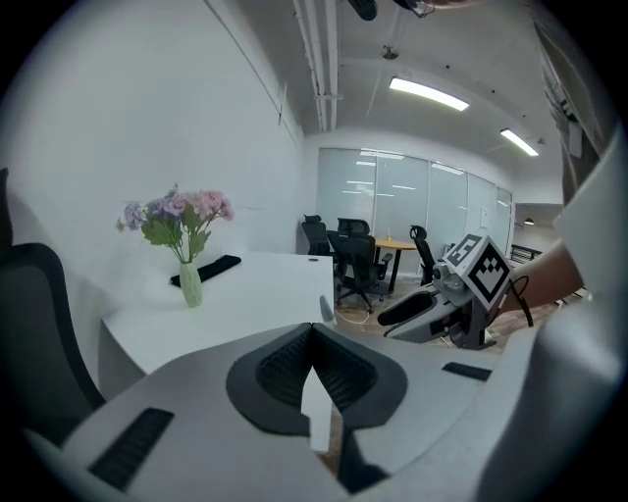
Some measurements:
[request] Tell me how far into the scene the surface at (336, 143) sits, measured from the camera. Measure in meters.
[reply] 2.146
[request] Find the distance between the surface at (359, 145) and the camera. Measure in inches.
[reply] 83.0
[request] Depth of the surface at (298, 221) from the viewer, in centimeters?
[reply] 228.1
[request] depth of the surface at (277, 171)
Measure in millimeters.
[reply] 1303
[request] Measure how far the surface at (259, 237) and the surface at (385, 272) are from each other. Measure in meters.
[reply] 1.304
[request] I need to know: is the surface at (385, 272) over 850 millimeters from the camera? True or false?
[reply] True.
